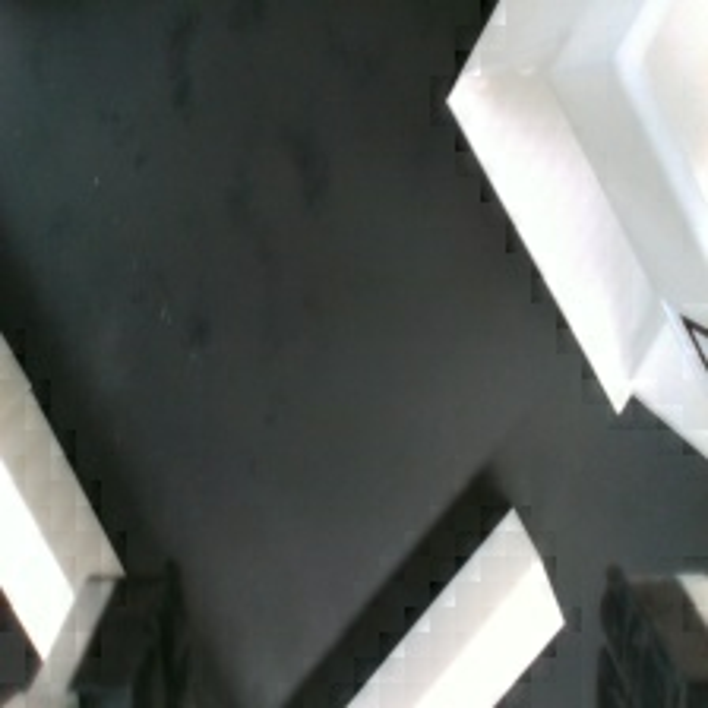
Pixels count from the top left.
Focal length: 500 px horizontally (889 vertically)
Question: Let me check the distance from the spot at (355, 393) to the spot at (77, 573). Give it in cm. A rough figure will do. Number only.
Answer: 12

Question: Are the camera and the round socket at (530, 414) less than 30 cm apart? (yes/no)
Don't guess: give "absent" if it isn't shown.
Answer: absent

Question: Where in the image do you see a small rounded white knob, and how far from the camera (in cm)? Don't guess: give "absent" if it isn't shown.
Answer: absent

